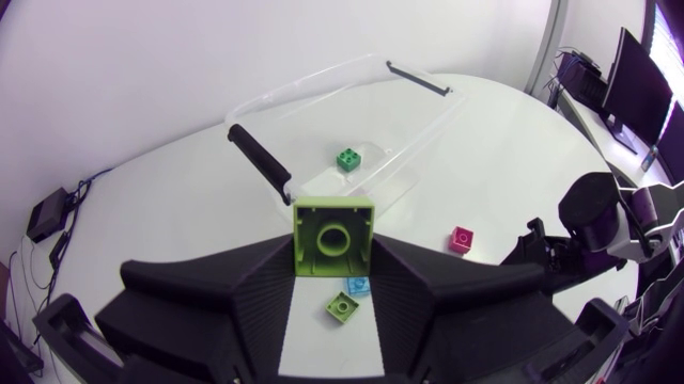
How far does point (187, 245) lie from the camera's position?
339mm

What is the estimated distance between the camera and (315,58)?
1.811ft

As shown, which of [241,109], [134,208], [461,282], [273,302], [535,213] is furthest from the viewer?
[134,208]

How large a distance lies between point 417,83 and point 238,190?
1.172 feet

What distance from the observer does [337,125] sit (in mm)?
403

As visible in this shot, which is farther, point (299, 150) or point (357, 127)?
point (357, 127)

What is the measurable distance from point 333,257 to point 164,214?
427 mm

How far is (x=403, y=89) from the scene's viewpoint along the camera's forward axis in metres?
0.378

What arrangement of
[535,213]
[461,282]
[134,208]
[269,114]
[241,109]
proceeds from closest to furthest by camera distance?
[461,282]
[241,109]
[269,114]
[535,213]
[134,208]

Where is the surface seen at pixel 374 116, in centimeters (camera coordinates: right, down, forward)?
(8.2, -11.1, 45.4)

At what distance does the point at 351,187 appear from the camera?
0.622 ft

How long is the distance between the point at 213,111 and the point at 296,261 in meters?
0.556

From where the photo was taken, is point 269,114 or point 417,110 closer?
point 269,114

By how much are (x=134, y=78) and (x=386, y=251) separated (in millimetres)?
596

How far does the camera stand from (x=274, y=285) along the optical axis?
0.222 ft

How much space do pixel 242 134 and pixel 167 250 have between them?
27.6 cm

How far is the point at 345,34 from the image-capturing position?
0.534m

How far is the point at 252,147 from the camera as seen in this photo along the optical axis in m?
0.216

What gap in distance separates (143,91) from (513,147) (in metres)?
0.892

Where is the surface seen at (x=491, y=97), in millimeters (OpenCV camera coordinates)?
(514, -247, 633)

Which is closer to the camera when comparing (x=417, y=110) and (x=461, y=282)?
(x=461, y=282)

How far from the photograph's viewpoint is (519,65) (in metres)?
0.903

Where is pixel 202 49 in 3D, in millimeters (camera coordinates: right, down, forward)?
(-279, -269, 419)
